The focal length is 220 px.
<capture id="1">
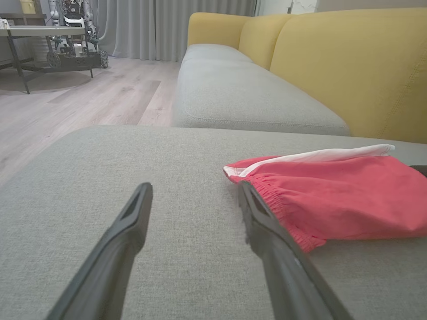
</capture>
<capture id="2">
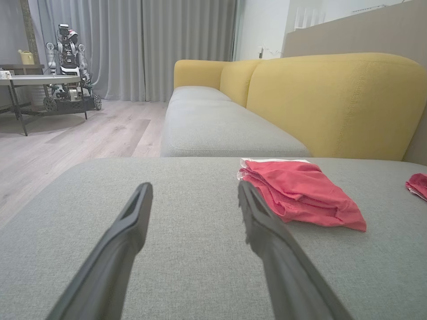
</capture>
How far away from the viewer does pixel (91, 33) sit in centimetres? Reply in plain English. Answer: 335.1 cm.
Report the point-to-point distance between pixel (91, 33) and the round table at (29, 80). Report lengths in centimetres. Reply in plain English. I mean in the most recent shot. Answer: Looks like 223.7 cm.
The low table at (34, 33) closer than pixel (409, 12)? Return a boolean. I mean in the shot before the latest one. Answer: false
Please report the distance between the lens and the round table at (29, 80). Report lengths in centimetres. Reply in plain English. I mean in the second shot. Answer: Roughly 164.8 cm.
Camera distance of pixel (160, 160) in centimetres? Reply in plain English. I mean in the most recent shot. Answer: I'd say 54.5 cm.
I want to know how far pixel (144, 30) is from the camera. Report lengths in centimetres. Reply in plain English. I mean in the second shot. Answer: 345.3 cm.
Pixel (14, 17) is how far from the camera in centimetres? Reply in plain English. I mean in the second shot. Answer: Maybe 254.3 cm.
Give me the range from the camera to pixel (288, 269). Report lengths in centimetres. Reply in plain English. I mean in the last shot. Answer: 6.3 cm.
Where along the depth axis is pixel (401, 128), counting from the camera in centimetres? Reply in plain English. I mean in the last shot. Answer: The depth is 78.5 cm.
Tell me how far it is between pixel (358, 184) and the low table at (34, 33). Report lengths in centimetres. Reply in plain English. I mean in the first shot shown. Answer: It comes to 216.4 cm.
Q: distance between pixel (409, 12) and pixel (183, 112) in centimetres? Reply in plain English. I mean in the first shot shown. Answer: The distance is about 71.9 cm.
